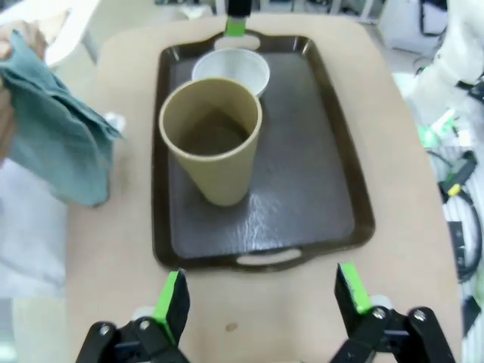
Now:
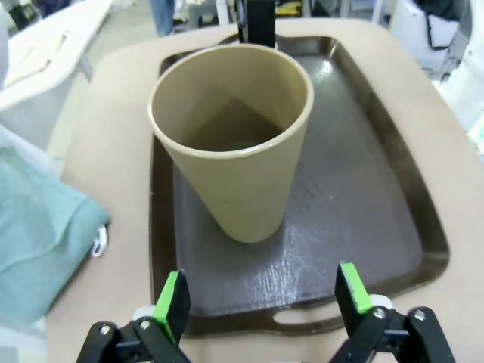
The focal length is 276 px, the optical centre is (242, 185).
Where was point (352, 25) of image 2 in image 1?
[334, 22]
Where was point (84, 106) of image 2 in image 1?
[92, 88]
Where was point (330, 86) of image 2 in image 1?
[299, 80]
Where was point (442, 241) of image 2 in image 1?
[370, 218]
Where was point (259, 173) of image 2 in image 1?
[224, 167]
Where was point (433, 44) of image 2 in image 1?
[425, 31]
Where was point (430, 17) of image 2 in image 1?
[425, 5]
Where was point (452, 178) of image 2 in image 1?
[393, 168]
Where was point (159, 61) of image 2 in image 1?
[158, 52]
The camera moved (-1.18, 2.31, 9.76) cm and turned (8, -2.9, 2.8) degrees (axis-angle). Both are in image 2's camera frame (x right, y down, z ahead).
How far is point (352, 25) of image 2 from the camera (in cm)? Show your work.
Match in image 1: (334, 22)
Lens distortion: too large to triangulate
Estimated depth ~ 47.1 cm
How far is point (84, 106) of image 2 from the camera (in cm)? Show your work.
Match in image 1: (92, 88)
Lens distortion: too large to triangulate
Estimated depth ~ 39.3 cm
